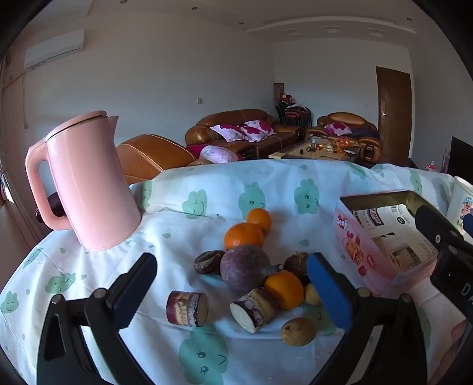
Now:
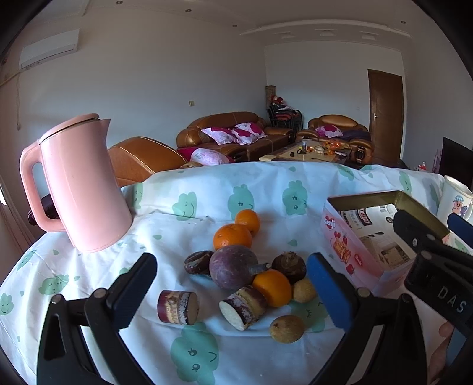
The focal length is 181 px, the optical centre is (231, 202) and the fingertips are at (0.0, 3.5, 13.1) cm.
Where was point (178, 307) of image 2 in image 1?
[187, 309]
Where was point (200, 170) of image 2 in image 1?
[210, 167]
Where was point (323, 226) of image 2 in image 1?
[335, 225]
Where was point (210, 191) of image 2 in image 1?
[220, 189]
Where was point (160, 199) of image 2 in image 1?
[169, 197]
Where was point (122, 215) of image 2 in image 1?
[130, 213]
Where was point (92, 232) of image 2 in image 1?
[99, 230]
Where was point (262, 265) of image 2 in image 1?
[274, 266]
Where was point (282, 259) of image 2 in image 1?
[294, 260]
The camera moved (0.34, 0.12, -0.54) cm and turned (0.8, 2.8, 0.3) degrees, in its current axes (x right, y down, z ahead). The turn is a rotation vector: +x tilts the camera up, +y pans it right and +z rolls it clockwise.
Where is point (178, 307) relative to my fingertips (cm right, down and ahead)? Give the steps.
Same point in image 1: (187, 309)
Lens distortion: too large to triangulate
Estimated depth ≈ 13.1 cm
Right of the camera ≈ -4.5 cm
Down from the camera ≈ 8.9 cm
Offset = (right, down, depth) − fingertips = (-4.5, 8.9, 13.1) − (0.0, 3.5, 13.1) = (-4.5, 5.4, 0.0) cm
Is that point where the fingertips would close? no
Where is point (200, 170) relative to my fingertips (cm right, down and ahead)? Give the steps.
Same point in image 1: (210, 167)
Lens distortion: small
Without the rotation = (210, 167) rotated by (-0.8, -2.8, -0.3) degrees = (201, 170)
Disparity in x = 201 − 200 = 1 px, too small to triangulate
Estimated depth ≈ 33.8 cm
Right of the camera = (x − centre x) × depth ÷ focal length = (200 − 231) × 33.8 ÷ 181 = -5.8 cm
Down from the camera = (y − centre y) × depth ÷ focal length = (170 − 202) × 33.8 ÷ 181 = -6.0 cm
Offset = (right, down, depth) − fingertips = (-5.8, -6.0, 33.8) − (0.0, 3.5, 13.1) = (-5.8, -9.5, 20.7) cm
Is that point where the fingertips would close? no
